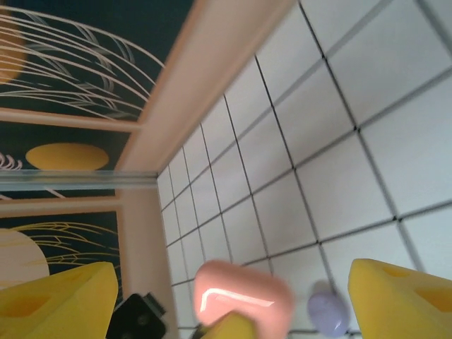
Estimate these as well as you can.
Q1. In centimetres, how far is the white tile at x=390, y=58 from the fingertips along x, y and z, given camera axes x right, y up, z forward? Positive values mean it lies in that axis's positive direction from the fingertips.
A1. [15.9, 14.6, 17.7]

